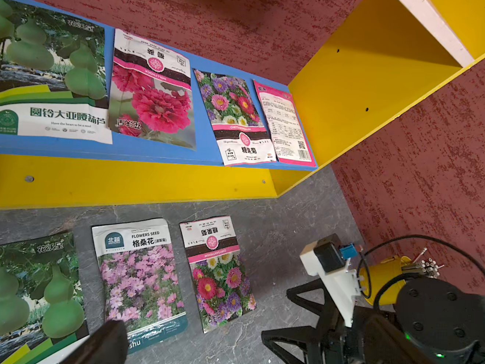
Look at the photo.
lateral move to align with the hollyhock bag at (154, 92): left by 12.6 cm
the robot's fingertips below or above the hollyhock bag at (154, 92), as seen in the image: below
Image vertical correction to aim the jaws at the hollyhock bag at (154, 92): up
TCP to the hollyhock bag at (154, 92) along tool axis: 30.4 cm
